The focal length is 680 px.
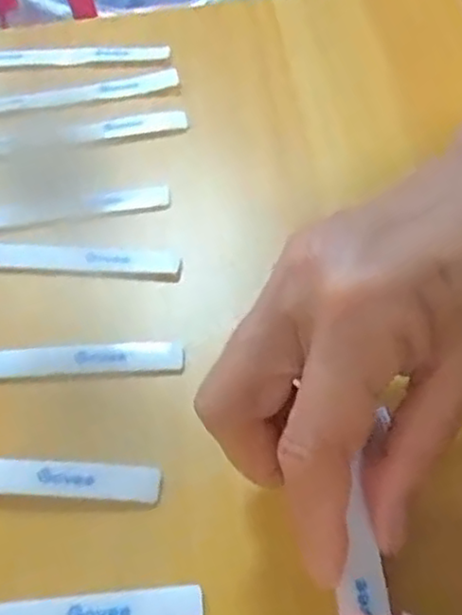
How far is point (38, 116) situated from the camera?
0.349m

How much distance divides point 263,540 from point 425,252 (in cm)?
10.9

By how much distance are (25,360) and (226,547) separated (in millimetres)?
109

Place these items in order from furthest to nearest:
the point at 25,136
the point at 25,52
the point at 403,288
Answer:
the point at 25,52 → the point at 25,136 → the point at 403,288

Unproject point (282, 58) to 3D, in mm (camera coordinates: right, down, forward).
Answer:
(29, -140, 387)

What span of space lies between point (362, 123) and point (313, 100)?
0.097 ft

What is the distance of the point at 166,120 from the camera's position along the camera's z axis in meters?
0.345

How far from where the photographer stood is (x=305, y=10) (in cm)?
40.1

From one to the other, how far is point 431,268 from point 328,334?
0.031 m

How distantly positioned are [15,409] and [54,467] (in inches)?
1.44

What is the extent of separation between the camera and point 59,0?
122.3 cm

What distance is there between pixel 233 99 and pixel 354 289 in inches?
9.09

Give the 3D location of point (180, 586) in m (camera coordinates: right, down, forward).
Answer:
(-0.016, 0.090, 0.214)

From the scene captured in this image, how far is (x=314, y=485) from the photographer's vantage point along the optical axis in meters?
0.177

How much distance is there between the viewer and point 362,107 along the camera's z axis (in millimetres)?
368

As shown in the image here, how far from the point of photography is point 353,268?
17.5 cm

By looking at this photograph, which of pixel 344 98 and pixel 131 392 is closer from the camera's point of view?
pixel 131 392

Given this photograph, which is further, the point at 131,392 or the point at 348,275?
the point at 131,392

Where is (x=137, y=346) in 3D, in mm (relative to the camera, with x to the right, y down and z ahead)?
(-37, 16, 268)

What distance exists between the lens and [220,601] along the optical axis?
21.1 cm

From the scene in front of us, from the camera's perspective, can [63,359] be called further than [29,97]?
No

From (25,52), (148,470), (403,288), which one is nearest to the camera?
(403,288)

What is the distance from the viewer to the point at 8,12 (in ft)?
3.847
